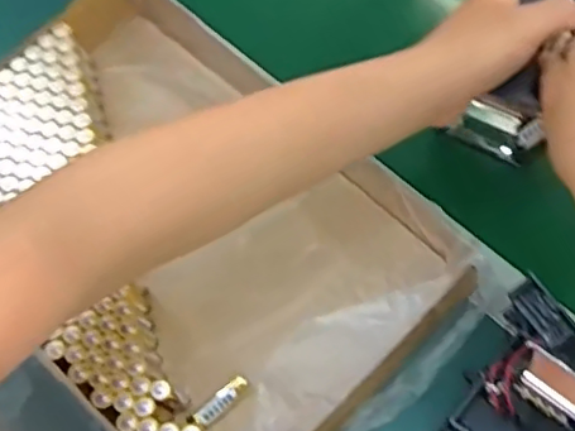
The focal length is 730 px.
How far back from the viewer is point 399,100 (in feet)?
1.460

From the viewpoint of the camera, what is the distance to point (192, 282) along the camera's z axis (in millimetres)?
566

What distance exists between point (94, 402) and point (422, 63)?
0.304 meters

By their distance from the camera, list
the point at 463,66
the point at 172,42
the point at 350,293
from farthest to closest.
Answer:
the point at 172,42
the point at 350,293
the point at 463,66

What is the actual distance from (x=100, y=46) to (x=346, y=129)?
1.014 feet

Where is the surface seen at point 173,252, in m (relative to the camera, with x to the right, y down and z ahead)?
(-0.067, 0.023, 0.446)

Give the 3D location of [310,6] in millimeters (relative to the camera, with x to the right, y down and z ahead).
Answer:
(40, -344, 1238)

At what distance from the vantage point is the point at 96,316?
512 millimetres

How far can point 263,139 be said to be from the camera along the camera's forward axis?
42.7 cm

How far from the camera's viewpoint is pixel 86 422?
1.567 feet

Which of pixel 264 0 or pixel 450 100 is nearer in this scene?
pixel 450 100

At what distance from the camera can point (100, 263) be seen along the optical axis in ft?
1.344

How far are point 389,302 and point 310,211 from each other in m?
0.097

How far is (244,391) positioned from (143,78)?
288mm

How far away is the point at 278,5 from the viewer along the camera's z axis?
4.187 ft

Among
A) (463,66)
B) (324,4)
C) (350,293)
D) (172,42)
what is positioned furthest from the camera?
(324,4)

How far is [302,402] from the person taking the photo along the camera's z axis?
517 millimetres

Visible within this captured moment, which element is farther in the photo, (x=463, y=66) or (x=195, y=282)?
(x=195, y=282)

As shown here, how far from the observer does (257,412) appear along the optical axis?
51.7 centimetres

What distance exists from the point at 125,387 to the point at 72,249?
12.8 cm

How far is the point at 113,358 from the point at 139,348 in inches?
0.73

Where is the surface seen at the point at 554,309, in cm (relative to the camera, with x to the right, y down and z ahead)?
(17.1, 6.0, 44.8)

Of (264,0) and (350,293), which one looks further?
(264,0)
